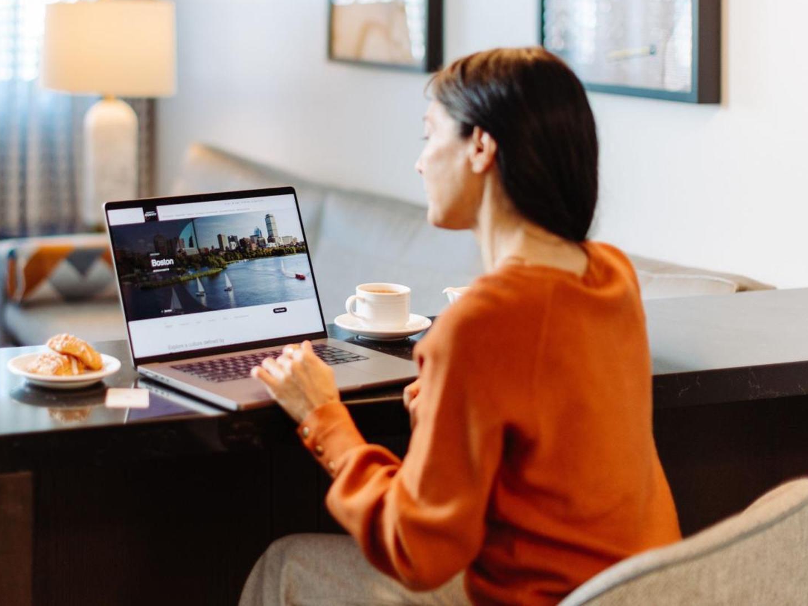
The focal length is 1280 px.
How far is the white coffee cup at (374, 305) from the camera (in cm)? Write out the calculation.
Edges: (345, 305), (409, 305)
Real size ≈ 8.7 cm
Size in the image = 409 − 345 = 64 px
Distance from the camera = focal length × real size ÷ size in the image = 1280 × 8.7 ÷ 64 = 174.0 cm
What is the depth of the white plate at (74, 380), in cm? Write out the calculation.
Edges: (6, 364), (118, 371)
Real size ≈ 12.8 cm
Size in the image = √((118 − 6)² + (371 − 364)²) = 112 px
Distance from the camera = focal length × real size ÷ size in the image = 1280 × 12.8 ÷ 112 = 146.3 cm
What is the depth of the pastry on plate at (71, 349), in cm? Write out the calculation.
Edges: (50, 338), (102, 366)
Real size ≈ 7.0 cm
Size in the image = √((102 − 50)² + (366 − 338)²) = 59 px
Distance from the camera = focal length × real size ÷ size in the image = 1280 × 7.0 ÷ 59 = 151.9 cm
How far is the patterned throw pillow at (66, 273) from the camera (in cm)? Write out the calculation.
Edges: (5, 272), (113, 264)
Real size ≈ 33.3 cm
Size in the image = √((113 − 5)² + (272 − 264)²) = 108 px
Distance from the camera = focal length × real size ÷ size in the image = 1280 × 33.3 ÷ 108 = 394.7 cm
